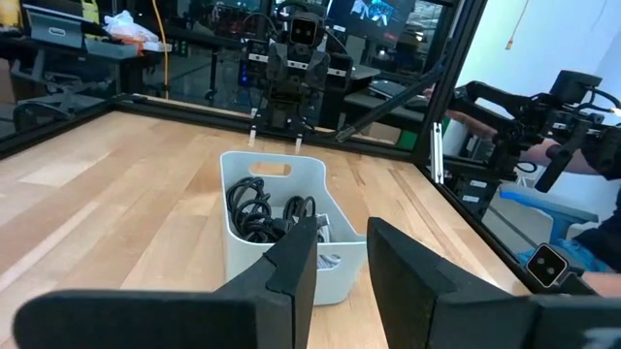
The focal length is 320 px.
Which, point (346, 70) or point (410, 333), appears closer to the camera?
point (410, 333)

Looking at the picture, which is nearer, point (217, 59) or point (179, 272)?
point (179, 272)

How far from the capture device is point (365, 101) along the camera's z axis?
1113 mm

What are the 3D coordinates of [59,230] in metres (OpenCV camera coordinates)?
(-0.271, 0.056, 0.331)

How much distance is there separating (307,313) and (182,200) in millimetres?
398

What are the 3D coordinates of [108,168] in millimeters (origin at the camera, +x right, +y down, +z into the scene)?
(-309, -14, 469)

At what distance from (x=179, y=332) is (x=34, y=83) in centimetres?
340.9

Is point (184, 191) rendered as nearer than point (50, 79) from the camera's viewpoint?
Yes

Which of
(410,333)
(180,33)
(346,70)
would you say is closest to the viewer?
(410,333)

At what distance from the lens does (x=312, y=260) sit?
8.4cm

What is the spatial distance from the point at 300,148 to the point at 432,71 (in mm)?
342

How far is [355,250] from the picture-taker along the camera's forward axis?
288 millimetres

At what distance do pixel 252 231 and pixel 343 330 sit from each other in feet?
0.435

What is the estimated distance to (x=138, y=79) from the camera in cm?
199.7

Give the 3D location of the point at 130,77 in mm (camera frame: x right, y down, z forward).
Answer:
(-1148, -632, 1954)

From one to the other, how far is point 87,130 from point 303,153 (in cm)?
41.5

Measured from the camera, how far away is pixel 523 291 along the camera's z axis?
1.347ft

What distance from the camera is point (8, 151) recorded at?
43.4cm

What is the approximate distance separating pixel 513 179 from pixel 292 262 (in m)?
0.926

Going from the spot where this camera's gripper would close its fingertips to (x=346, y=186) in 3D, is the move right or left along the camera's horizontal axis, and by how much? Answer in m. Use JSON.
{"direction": "right", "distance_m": 0.052}

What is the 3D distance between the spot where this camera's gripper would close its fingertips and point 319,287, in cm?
21.0

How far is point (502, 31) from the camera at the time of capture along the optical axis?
8.376ft

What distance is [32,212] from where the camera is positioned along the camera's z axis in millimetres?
346

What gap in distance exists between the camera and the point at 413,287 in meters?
0.065

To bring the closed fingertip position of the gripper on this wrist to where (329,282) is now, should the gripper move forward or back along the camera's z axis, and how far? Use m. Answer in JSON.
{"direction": "forward", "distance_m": 0.192}

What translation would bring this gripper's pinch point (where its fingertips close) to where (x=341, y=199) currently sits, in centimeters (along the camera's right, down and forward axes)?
(3.7, 1.8, 42.2)

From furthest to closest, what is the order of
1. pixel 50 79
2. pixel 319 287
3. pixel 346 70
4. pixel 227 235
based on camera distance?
pixel 50 79 → pixel 346 70 → pixel 319 287 → pixel 227 235
